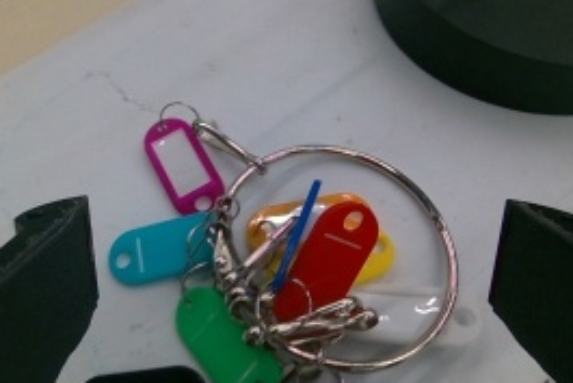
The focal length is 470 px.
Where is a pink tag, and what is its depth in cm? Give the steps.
Pixel: (191, 180)
Endpoints: (160, 176), (204, 153)
Span in the image = sqrt((204 - 160)^2 + (176 - 153)^2) = 50 px
True span ≈ 2.1 cm
Distance from the camera = focal length * true span / span in the image = 470 * 2.1 / 50 = 19.7 cm
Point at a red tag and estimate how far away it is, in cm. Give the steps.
Pixel: (340, 243)
Endpoints: (297, 318), (363, 203)
Span in the image = sqrt((363 - 297)^2 + (318 - 203)^2) = 133 px
True span ≈ 4.2 cm
Distance from the camera = focal length * true span / span in the image = 470 * 4.2 / 133 = 14.8 cm
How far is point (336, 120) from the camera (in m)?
0.204
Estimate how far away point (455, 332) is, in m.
0.162
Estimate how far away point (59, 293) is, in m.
0.080
